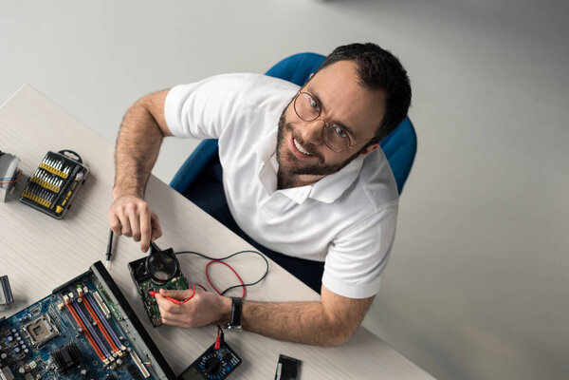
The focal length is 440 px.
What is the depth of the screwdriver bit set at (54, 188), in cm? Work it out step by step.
Edge pixels: (73, 151), (38, 211)
True size ~ 19.3 cm
Size in the image = sqrt((73 - 38)**2 + (211 - 151)**2) = 69 px
Depth = focal length * true size / size in the image = 440 * 19.3 / 69 = 123.1 cm
